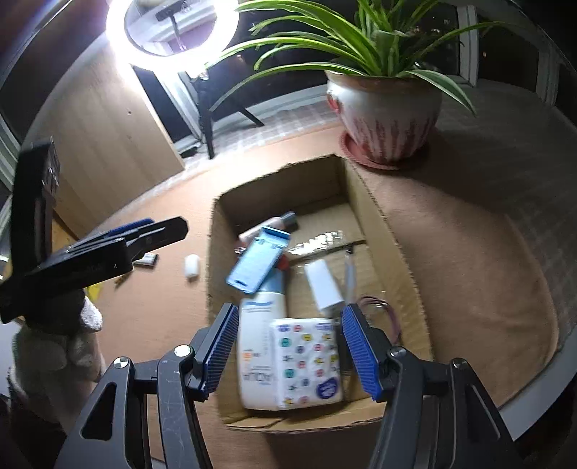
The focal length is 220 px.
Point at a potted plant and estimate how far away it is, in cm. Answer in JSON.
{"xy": [386, 115], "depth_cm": 20.1}
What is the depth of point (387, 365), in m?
0.070
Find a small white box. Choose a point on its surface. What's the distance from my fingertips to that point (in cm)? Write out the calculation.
Where the fingertips would meet: pixel (291, 311), depth ~ 12.9 cm
Small white box: pixel (322, 284), depth ~ 19.6 cm
Ahead = object depth - fingertip depth = 19.6 - 12.9 = 6.7 cm
Right of the fingertips ~ 2.8 cm
Down from the fingertips ~ -0.5 cm
Straight-line distance = sqrt(ahead**2 + right**2 + down**2) = sqrt(6.7**2 + 2.8**2 + (-0.5)**2) = 7.3 cm
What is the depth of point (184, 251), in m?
0.327
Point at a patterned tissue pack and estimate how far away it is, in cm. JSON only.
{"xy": [307, 360], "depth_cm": 15.9}
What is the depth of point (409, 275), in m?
0.152
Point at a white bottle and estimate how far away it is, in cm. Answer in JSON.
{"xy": [258, 346], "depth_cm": 18.6}
